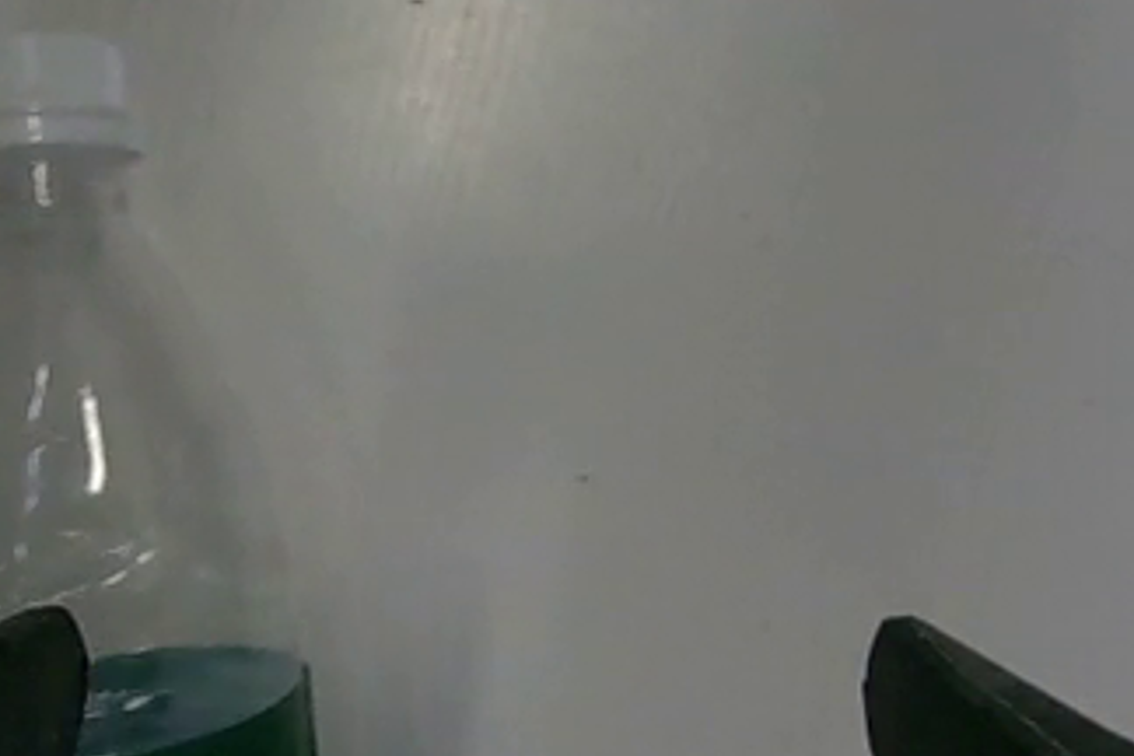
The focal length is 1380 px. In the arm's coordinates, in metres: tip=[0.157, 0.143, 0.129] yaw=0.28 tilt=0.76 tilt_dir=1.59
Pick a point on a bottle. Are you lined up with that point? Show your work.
Bottle: pixel (64, 453)
Where the gripper would land if lowered vertically: (345, 484)
Gap right in the image ~ -0.051 m
Gap up in the image ~ 0.007 m
Image right, in the arm's axes = (cos(yaw), sin(yaw)) = (cos(0.28), sin(0.28)) = (0.961, 0.276)
Image up, in the arm's axes = (-sin(yaw), cos(yaw)) = (-0.276, 0.961)
Move = gap right * image right + gap up * image up = -0.051 * (0.961, 0.276) + 0.007 * (-0.276, 0.961) = (-0.051, -0.007) m
New position = tip + move = (0.157, 0.143) + (-0.051, -0.007) = (0.106, 0.136) m
Distance to move = sqrt((-0.051)**2 + (-0.007)**2) = 0.051 m
Lined up (within 0.02 m)? 0.051 >= 0.02, so no
